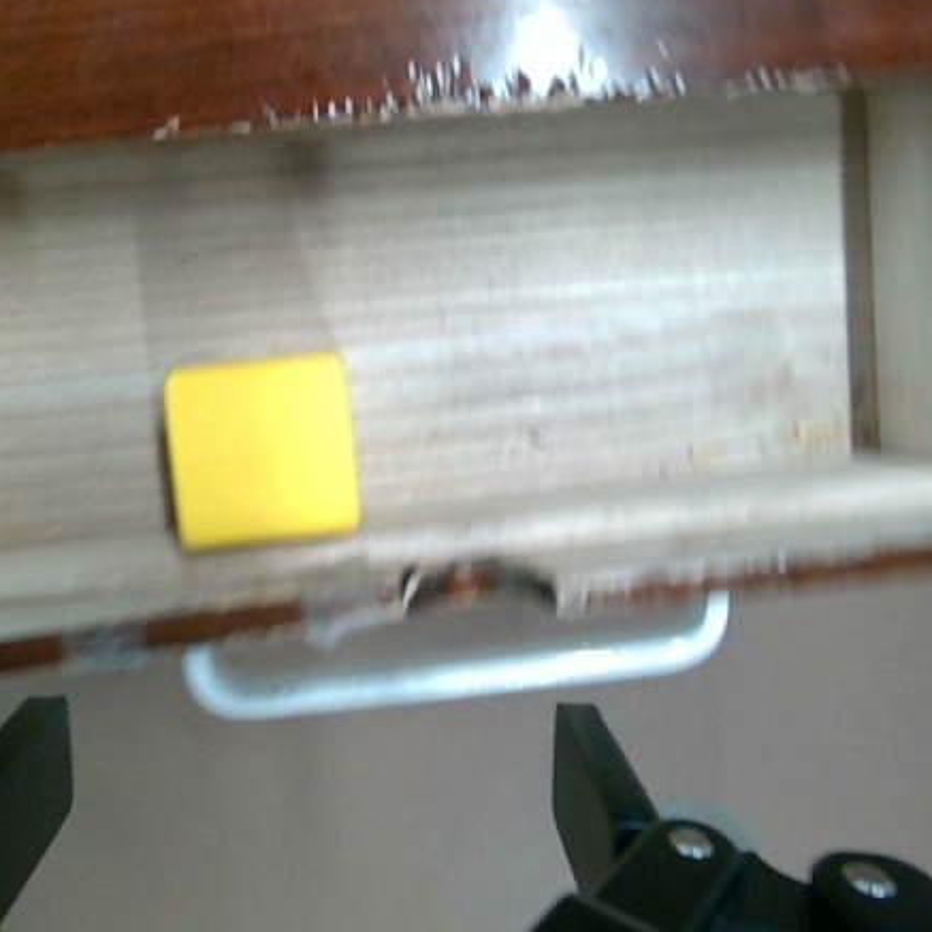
**Question:** For the yellow block seen at 256,431 to reach the location of the drawer seen at 670,346, what distances along the camera's left/right, up/down and forward/back are needed? (in cm)
**Answer:** 12.9 centimetres right; 2.8 centimetres up; 4.9 centimetres forward

**Question:** Which side of the handle are the gripper jaws on in the image, right or left?
**Answer:** Left

**Question:** Picture-wise, is the drawer seen at 670,346 up or down from the handle?
**Answer:** Up

